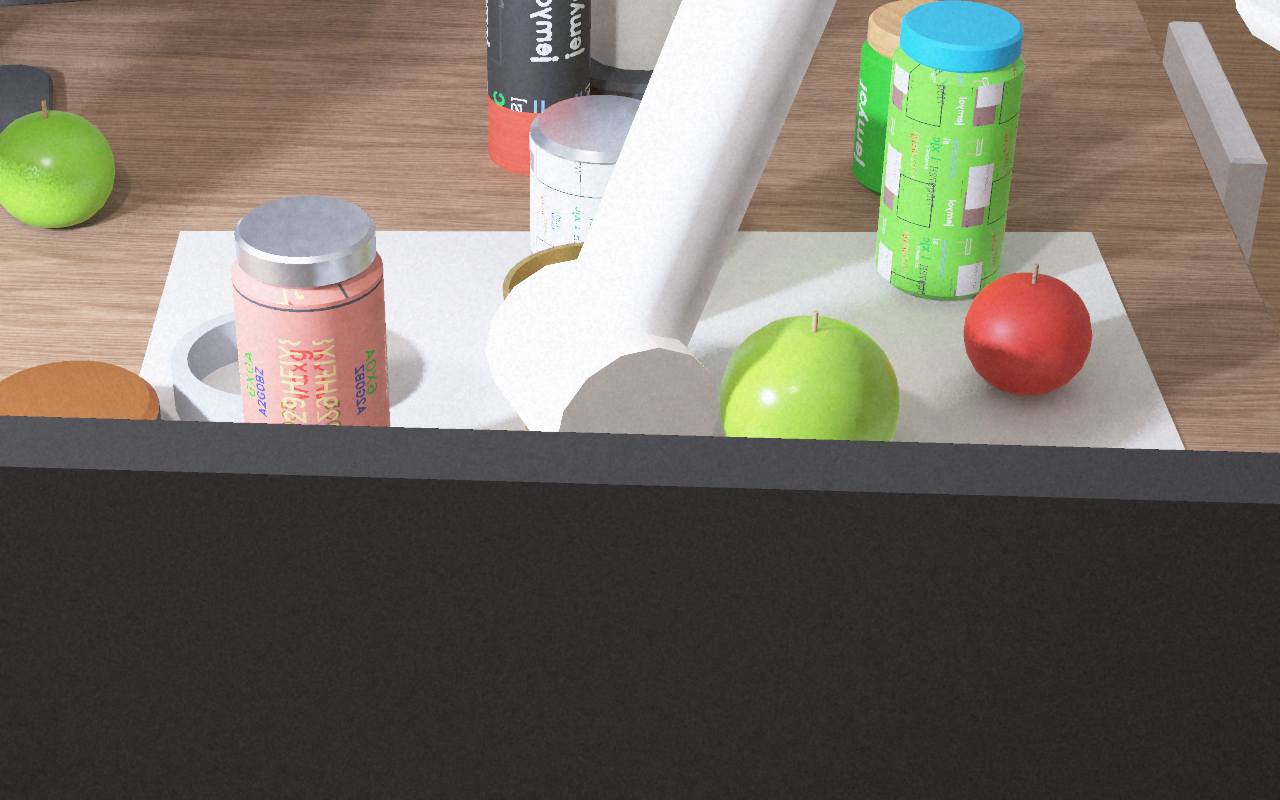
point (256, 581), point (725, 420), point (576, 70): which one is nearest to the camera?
point (256, 581)

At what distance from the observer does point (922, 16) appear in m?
1.161

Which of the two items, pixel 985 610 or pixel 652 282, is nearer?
pixel 985 610

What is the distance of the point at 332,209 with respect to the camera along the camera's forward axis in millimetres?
957

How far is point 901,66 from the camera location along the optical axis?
3.791 ft

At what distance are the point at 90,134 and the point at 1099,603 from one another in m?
0.861

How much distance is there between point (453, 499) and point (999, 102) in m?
0.716

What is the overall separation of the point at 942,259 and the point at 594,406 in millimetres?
425

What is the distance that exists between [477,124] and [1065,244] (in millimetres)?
366

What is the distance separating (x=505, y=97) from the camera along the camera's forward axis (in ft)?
4.291

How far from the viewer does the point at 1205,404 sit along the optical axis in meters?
1.131

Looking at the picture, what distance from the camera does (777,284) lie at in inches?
48.13

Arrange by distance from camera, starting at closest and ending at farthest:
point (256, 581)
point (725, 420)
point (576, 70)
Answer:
point (256, 581), point (725, 420), point (576, 70)

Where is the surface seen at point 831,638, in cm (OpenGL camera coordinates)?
(4.3, -5.4, -50.9)

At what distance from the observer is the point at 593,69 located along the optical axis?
137.2cm

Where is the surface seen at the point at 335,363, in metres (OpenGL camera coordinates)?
(-0.127, 0.015, -0.947)

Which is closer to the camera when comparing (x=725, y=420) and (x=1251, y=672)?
(x=1251, y=672)

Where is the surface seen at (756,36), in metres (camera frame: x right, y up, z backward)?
(0.040, 0.124, -0.776)

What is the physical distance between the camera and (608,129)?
112.8 cm

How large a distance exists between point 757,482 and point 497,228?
2.616 feet

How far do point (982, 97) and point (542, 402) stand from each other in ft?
1.350

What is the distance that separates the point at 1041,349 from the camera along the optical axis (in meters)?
1.097

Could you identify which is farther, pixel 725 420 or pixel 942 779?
pixel 725 420
